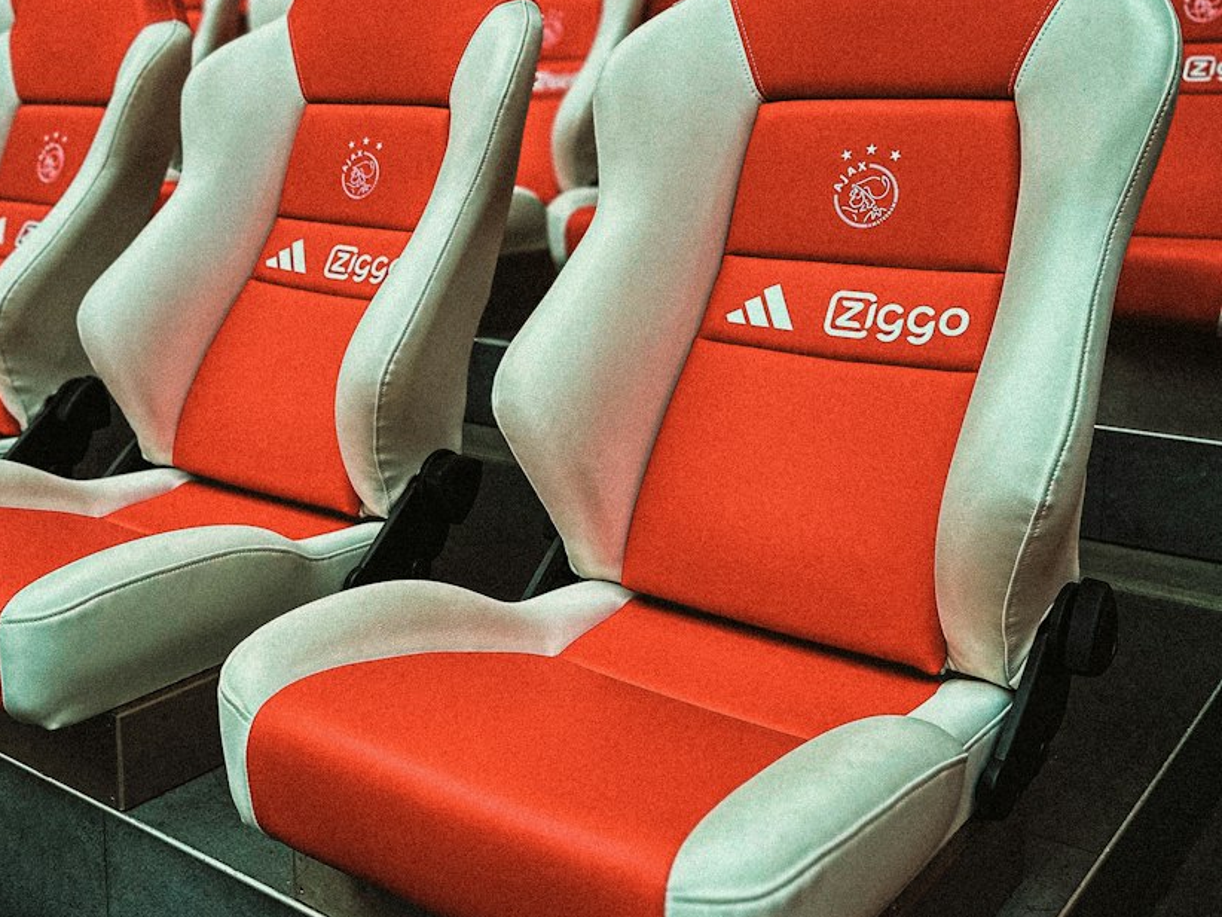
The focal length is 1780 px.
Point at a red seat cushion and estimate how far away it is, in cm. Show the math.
Position in the image: (550, 773)
Endpoints: (259, 821), (931, 690)
Size in the image = √((931 - 259)² + (821 - 690)²) = 685 px
Real size ≈ 44.2 cm
Distance from the camera = focal length · real size / size in the image = 1780 · 44.2 / 685 = 114.9 cm
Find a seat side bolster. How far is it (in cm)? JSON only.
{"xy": [1056, 311], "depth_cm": 124.8}
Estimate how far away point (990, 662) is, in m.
1.27
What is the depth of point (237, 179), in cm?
187.4
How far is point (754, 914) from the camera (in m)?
0.98
